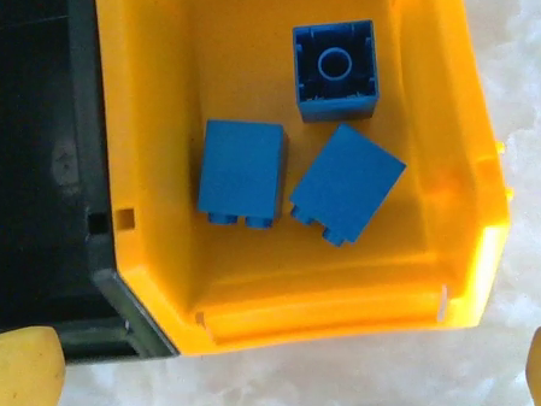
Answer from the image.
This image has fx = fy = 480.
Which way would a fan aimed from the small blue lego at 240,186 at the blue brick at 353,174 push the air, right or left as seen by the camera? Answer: right
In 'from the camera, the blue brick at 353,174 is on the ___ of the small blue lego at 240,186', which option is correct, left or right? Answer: right
